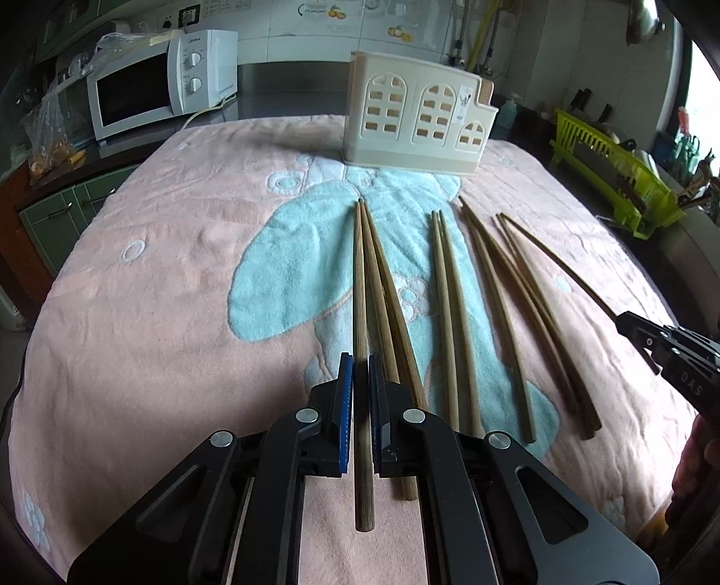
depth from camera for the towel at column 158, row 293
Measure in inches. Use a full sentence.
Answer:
In camera coordinates, the towel at column 158, row 293 has a depth of 6.2 in.
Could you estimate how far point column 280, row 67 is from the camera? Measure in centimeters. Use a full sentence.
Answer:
The z-distance from the camera to point column 280, row 67 is 72.4 cm.
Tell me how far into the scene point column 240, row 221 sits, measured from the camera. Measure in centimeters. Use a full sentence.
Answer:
Looking through the camera, point column 240, row 221 is about 21.7 cm away.
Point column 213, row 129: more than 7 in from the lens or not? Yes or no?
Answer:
yes
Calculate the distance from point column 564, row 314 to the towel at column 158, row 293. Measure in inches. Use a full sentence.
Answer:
Going straight from point column 564, row 314 to the towel at column 158, row 293 covers 12.9 in.
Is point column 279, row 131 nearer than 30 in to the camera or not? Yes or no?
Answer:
yes
